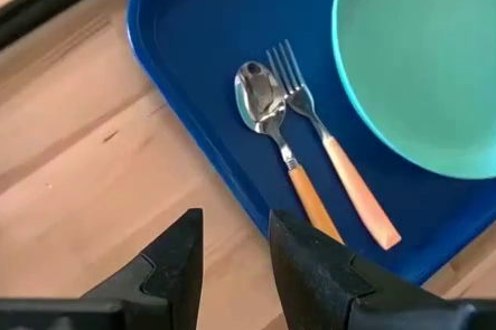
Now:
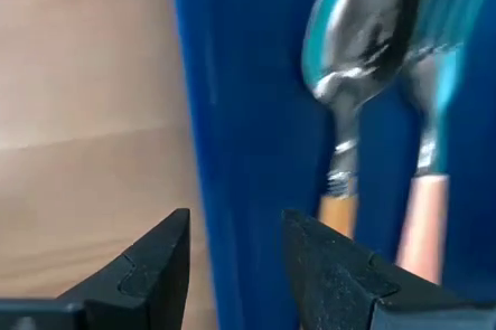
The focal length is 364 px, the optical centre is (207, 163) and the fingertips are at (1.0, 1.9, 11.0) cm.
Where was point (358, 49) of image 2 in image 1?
[262, 108]
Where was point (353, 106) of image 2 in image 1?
[276, 128]
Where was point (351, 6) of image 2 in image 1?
[249, 96]
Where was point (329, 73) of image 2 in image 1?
[257, 122]
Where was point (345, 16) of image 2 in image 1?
[249, 100]
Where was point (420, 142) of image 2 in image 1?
[315, 127]
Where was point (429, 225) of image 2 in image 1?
[342, 159]
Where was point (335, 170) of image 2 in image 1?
[286, 158]
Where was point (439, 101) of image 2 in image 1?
[310, 107]
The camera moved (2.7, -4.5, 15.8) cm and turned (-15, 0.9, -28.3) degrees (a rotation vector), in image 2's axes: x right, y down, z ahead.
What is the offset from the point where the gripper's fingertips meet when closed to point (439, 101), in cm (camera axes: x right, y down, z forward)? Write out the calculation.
In image 1: (310, 107)
Lens distortion: small
Corrected for the turn = (310, 107) rotated by (15, -0.9, 28.3) degrees = (349, 67)
Parallax in x = 349 − 439 = -90 px
Pixels from centre = 349 − 207 = 142 px
Depth = (focal length × move right − pixels from centre × move ahead) / parallax = (364 × 2.7 − 142 × 15.8) / (-90) = (982.8 − 2243.6) / (-90) = -1260.8 / (-90) = 14.0 cm
Right of the camera = (x − centre x) × depth / focal length = (439 − 207) × 14.0 / 364 = 8.9 cm
Down from the camera = (y − centre y) × depth / focal length = (101 − 163) × 14.0 / 364 = -2.4 cm
From the fingertips = (right, down, depth) − fingertips = (8.9, -2.4, 14.0) − (1.0, 1.9, 11.0) = (7.9, -4.3, 3.0) cm
Between the fingers? no
